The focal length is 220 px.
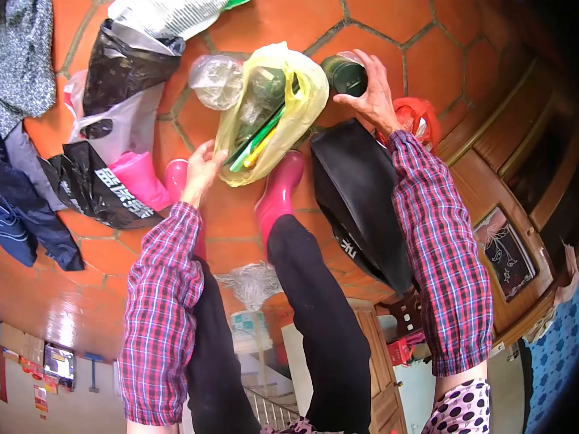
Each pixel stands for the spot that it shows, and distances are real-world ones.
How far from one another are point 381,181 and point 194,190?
0.35m

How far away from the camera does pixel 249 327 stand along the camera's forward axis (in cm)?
117.1

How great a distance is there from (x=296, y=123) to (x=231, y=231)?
0.44 metres

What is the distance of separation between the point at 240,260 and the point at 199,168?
0.54 meters

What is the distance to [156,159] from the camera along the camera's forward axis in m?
0.42

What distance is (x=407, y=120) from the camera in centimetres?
47.2

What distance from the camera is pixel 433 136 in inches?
19.78

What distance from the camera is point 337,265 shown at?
109.4 cm

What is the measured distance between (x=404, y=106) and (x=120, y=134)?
620 mm

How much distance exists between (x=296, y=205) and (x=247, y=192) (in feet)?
0.54

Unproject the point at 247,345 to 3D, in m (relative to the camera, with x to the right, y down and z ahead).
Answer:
(-0.232, 0.769, 1.162)

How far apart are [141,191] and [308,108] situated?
1.150 ft

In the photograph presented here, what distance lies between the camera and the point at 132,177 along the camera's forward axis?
342 millimetres

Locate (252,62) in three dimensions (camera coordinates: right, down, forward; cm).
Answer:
(-4.5, -21.6, 25.5)

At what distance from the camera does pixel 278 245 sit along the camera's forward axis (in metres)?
0.44

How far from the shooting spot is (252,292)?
888mm

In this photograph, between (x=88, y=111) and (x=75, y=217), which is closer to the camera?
(x=88, y=111)

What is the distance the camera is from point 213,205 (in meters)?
0.58

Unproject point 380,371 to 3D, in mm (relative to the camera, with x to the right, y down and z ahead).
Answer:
(700, 1094, 1239)
